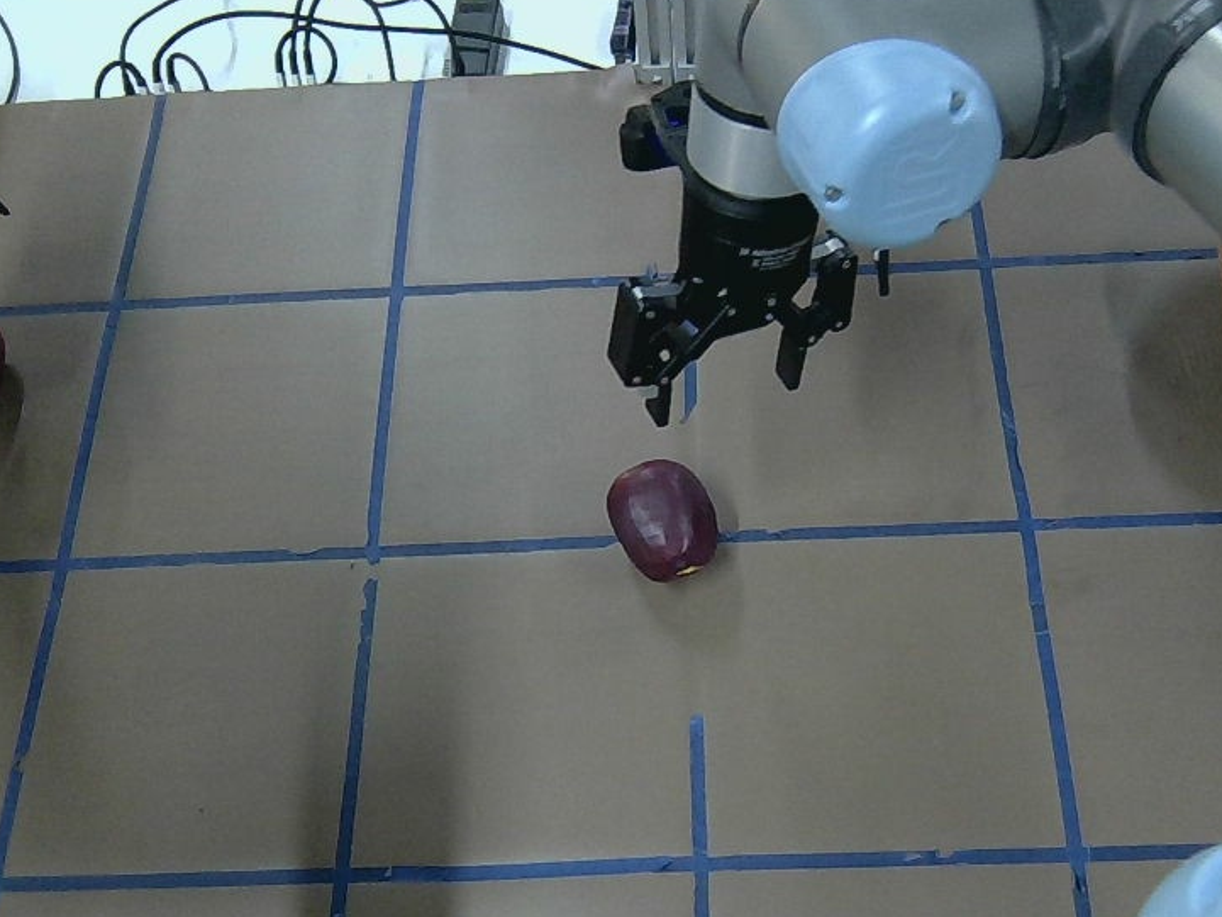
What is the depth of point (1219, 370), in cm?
91.5
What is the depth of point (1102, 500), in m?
0.875
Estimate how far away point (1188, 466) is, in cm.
88.3
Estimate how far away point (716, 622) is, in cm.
85.6
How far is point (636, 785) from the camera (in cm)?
80.7
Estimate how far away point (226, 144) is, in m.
1.080
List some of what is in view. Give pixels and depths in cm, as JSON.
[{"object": "black power adapter", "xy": [470, 56], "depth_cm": 116.9}]
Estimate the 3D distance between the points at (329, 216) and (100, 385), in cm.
24.0
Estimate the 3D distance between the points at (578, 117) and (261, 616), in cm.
52.2
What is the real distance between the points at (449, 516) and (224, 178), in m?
0.407
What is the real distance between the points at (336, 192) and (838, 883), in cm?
72.2
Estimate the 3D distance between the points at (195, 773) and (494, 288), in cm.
44.8
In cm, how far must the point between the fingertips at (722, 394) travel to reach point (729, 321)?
8.5
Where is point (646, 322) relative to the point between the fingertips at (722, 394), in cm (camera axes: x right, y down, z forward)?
-4.7, -2.7, -9.5
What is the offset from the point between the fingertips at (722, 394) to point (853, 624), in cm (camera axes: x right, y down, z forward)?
9.8, 15.2, 9.4
